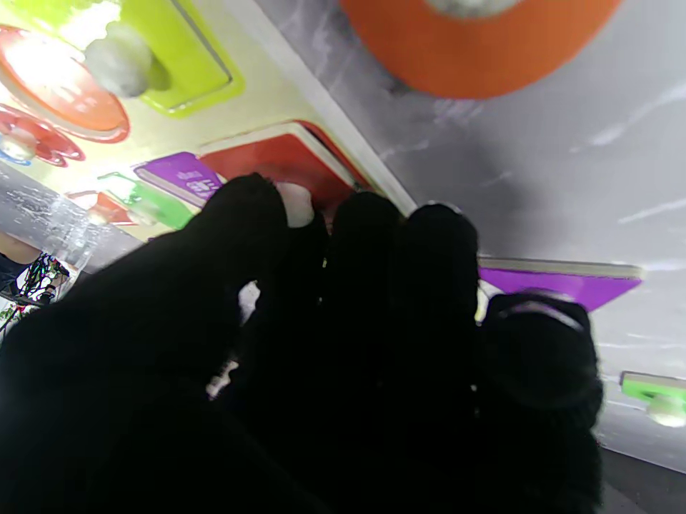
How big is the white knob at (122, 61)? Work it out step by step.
Real size ≈ 1.4 cm
Edge pixels: (100, 85), (143, 40)
Apparent size = sqrt((143 - 100)^2 + (85 - 40)^2) = 62 px
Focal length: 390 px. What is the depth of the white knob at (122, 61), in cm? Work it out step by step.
Depth = focal length * real size / apparent size = 390 * 1.4 / 62 = 8.8 cm
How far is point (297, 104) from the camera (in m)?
0.09
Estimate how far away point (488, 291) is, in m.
0.13
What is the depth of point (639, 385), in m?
0.16
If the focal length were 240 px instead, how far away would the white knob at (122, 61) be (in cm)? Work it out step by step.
Depth = focal length * real size / apparent size = 240 * 1.4 / 62 = 5.4 cm
